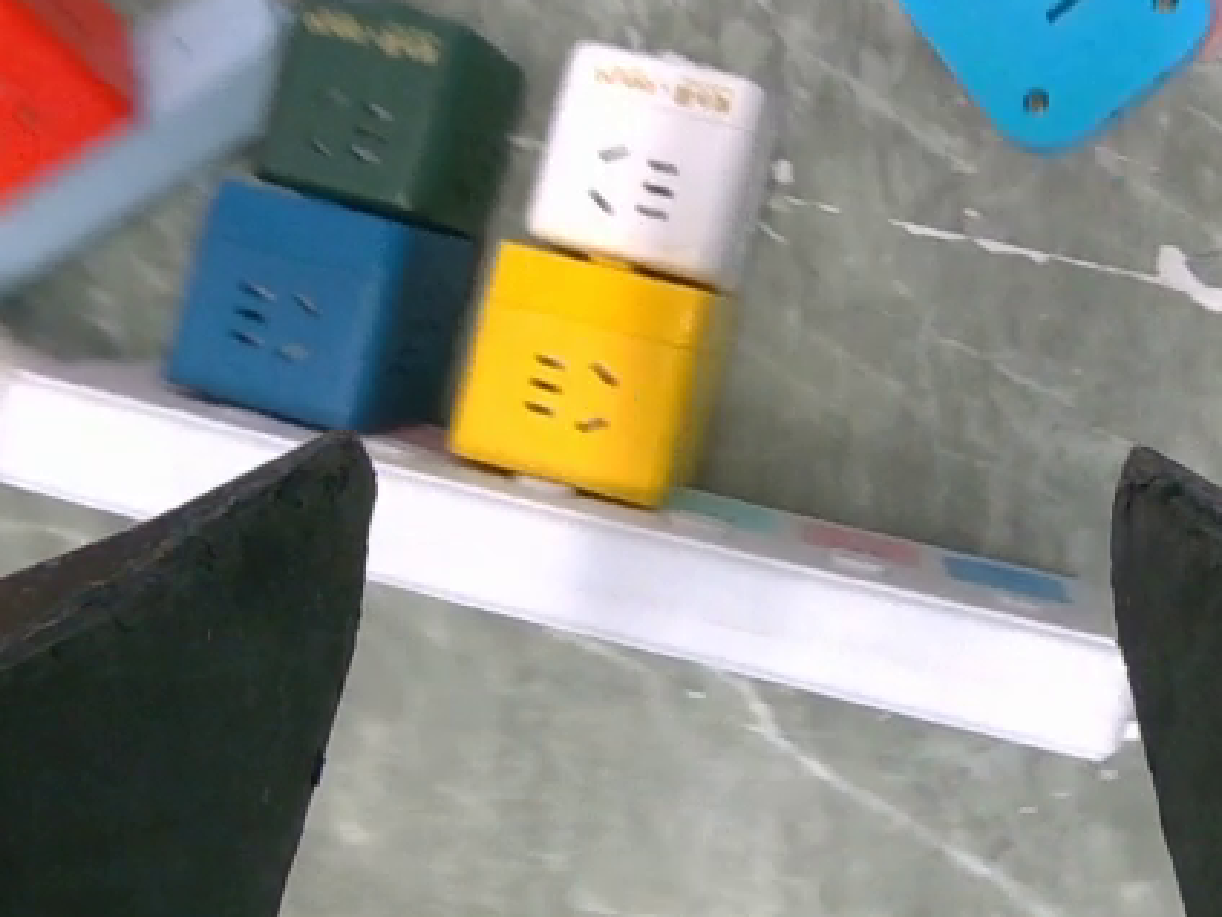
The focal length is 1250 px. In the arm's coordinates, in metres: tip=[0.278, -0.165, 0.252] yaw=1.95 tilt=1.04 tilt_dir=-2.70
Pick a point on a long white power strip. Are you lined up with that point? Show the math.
Long white power strip: pixel (952, 638)
Going straight down, the gripper lands at: (854, 495)
Gap right in the picture ≈ 0.028 m
Gap up in the picture ≈ -0.035 m
Picture right, in the arm's axes = (cos(yaw), sin(yaw)) = (cos(1.95), sin(1.95)) = (-0.370, 0.929)
Picture up, in the arm's axes = (-sin(yaw), cos(yaw)) = (-0.929, -0.370)
Move = gap right × picture right + gap up × picture up = 0.028 × (-0.370, 0.929) + (-0.035) × (-0.929, -0.370) = (0.022, 0.039) m
Target = tip + move = (0.278, -0.165) + (0.022, 0.039) = (0.300, -0.126) m
Distance to move = √(0.022² + 0.039²) = 0.045 m
Lined up (within 0.02 m)? 0.045 ≥ 0.02, so no
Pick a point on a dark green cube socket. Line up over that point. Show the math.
Dark green cube socket: pixel (402, 90)
Going straight down, the gripper lands at: (854, 495)
Gap right in the picture ≈ -0.123 m
Gap up in the picture ≈ 0.109 m
Picture right, in the arm's axes = (cos(yaw), sin(yaw)) = (cos(1.95), sin(1.95)) = (-0.370, 0.929)
Picture up, in the arm's axes = (-sin(yaw), cos(yaw)) = (-0.929, -0.370)
Move = gap right × picture right + gap up × picture up = -0.123 × (-0.370, 0.929) + 0.109 × (-0.929, -0.370) = (-0.056, -0.155) m
Target = tip + move = (0.278, -0.165) + (-0.056, -0.155) = (0.222, -0.320) m
Distance to move = √((-0.056)² + (-0.155)²) = 0.165 m
Lined up before the move (within 0.02 m)? 0.165 ≥ 0.02, so no
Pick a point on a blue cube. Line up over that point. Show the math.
Blue cube: pixel (332, 286)
Going straight down, the gripper lands at: (854, 495)
Gap right in the picture ≈ -0.137 m
Gap up in the picture ≈ 0.053 m
Picture right, in the arm's axes = (cos(yaw), sin(yaw)) = (cos(1.95), sin(1.95)) = (-0.370, 0.929)
Picture up, in the arm's axes = (-sin(yaw), cos(yaw)) = (-0.929, -0.370)
Move = gap right × picture right + gap up × picture up = -0.137 × (-0.370, 0.929) + 0.053 × (-0.929, -0.370) = (0.001, -0.147) m
Target = tip + move = (0.278, -0.165) + (0.001, -0.147) = (0.279, -0.312) m
Distance to move = √(0.001² + (-0.147)²) = 0.147 m
Lined up before the move (within 0.02 m)? 0.147 ≥ 0.02, so no
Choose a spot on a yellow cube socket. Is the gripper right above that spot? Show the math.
Yellow cube socket: pixel (595, 335)
Going straight down, the gripper lands at: (854, 495)
Gap right in the picture ≈ -0.065 m
Gap up in the picture ≈ 0.040 m
Picture right, in the arm's axes = (cos(yaw), sin(yaw)) = (cos(1.95), sin(1.95)) = (-0.370, 0.929)
Picture up, in the arm's axes = (-sin(yaw), cos(yaw)) = (-0.929, -0.370)
Move = gap right × picture right + gap up × picture up = -0.065 × (-0.370, 0.929) + 0.040 × (-0.929, -0.370) = (-0.013, -0.075) m
Target = tip + move = (0.278, -0.165) + (-0.013, -0.075) = (0.265, -0.240) m
Distance to move = √((-0.013)² + (-0.075)²) = 0.076 m
Lined up (within 0.02 m)? 0.076 ≥ 0.02, so no
